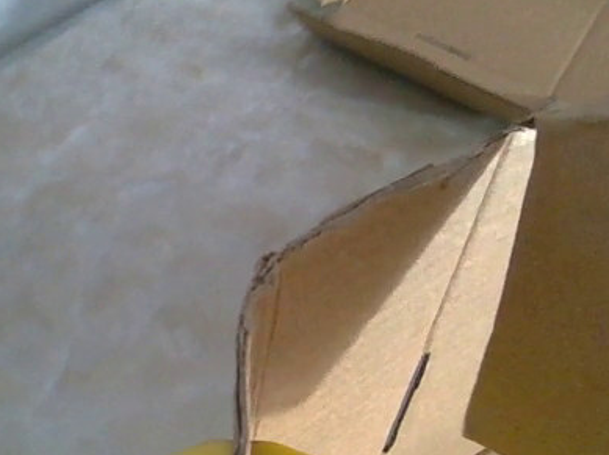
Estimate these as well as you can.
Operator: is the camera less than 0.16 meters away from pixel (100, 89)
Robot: no
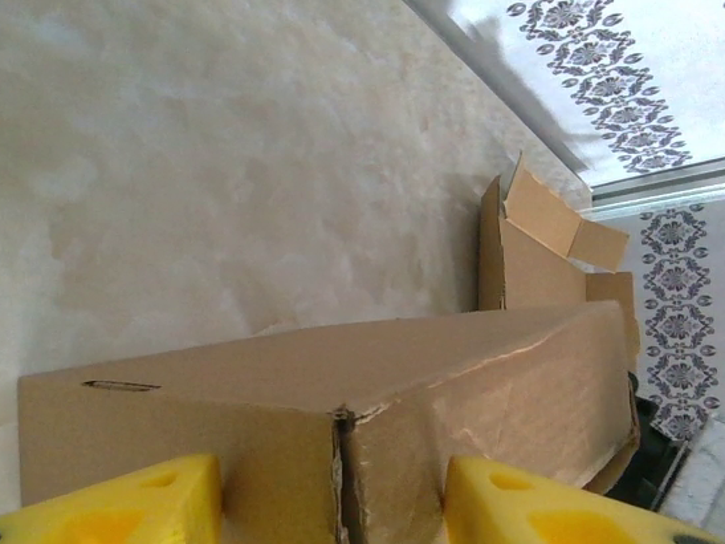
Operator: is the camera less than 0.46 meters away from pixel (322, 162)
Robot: yes
